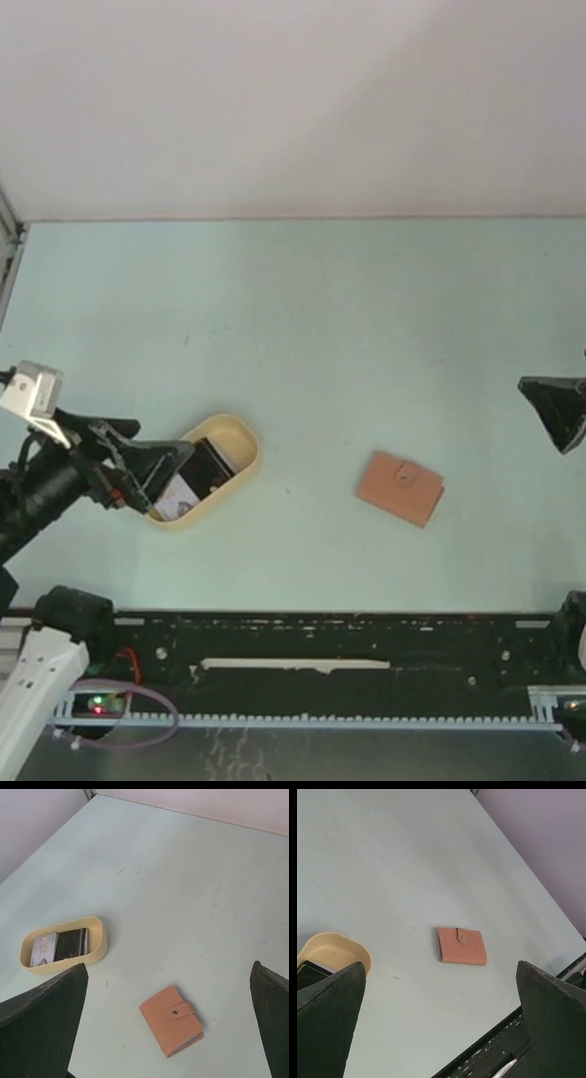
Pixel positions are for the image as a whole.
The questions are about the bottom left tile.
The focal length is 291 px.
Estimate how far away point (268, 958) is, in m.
0.555
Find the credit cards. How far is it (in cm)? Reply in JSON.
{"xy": [73, 942], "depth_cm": 64.7}
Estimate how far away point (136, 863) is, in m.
0.770
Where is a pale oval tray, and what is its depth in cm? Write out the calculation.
Position in the image: (97, 929)
Edges: (19, 958), (107, 936)
Apparent size = sqrt((107 - 19)**2 + (958 - 936)**2) = 91 px
Actual size ~ 20.5 cm
Distance = focal length * actual size / apparent size = 291 * 20.5 / 91 = 65.6 cm
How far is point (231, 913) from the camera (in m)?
0.625
